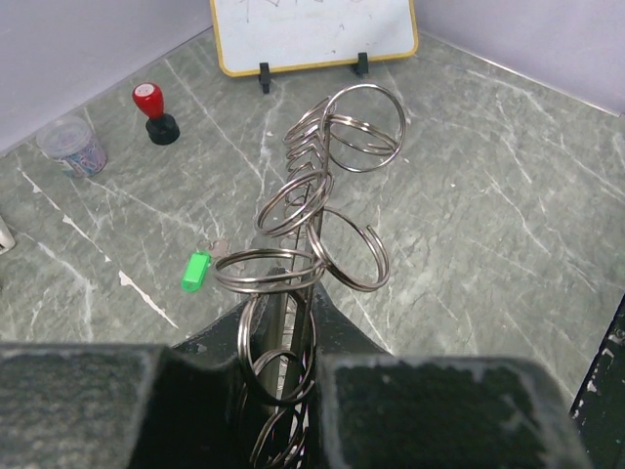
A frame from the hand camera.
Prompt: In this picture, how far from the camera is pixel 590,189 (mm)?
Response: 469

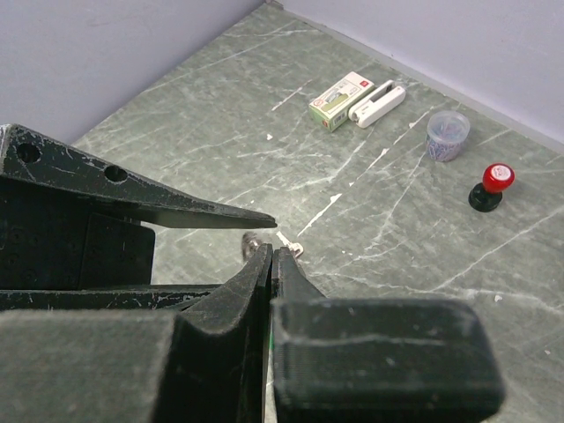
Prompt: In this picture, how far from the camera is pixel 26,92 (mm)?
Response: 631

